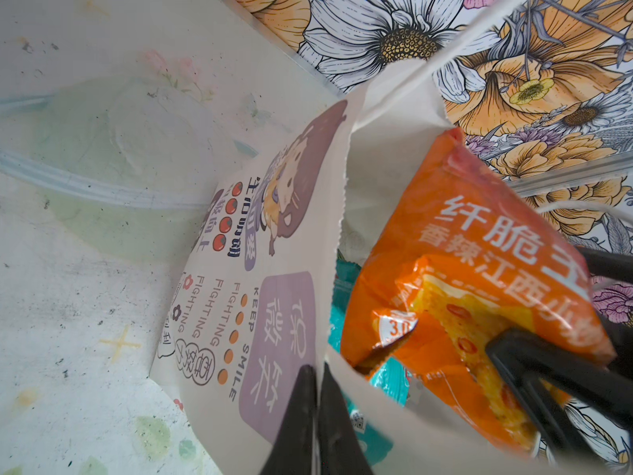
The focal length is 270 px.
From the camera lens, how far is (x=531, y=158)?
675 mm

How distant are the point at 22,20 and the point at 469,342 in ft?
1.37

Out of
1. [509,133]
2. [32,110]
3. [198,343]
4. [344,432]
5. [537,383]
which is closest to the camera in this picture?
[344,432]

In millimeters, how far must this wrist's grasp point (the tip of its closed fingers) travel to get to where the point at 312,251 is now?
45

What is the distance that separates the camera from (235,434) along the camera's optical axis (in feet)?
0.47

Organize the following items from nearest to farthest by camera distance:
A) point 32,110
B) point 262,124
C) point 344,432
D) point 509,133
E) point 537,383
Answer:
1. point 344,432
2. point 537,383
3. point 32,110
4. point 262,124
5. point 509,133

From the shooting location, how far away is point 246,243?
200 mm

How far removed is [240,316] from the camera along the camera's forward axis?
181 mm

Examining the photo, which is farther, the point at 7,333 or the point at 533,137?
the point at 533,137

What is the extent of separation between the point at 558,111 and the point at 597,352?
658mm

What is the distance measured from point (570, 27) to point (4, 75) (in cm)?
68.9

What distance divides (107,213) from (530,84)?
2.245 feet

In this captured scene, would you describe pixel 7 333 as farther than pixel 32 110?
No

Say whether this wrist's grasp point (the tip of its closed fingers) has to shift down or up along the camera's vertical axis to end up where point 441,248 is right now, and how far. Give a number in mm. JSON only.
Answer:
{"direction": "up", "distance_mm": 44}

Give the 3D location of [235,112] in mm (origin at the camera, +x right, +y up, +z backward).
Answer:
(-112, 162, -363)

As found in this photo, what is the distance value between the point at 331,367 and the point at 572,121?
754mm

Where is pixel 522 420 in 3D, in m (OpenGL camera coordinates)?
(0.076, -0.063, -0.101)

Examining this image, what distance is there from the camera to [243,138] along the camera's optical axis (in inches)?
14.40

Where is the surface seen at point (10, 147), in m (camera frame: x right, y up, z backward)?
(-0.258, 0.071, -0.222)

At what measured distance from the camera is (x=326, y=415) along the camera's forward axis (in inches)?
2.81

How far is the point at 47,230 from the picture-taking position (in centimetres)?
23.1

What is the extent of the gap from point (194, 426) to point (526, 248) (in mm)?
201

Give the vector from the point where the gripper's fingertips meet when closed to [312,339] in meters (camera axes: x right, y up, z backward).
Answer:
(-0.001, 0.014, -0.002)

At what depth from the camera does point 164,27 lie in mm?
316

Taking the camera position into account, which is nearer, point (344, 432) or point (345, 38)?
point (344, 432)

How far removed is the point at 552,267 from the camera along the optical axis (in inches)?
3.45

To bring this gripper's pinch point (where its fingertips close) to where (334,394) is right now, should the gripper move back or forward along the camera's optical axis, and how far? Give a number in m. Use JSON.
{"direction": "back", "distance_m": 0.017}
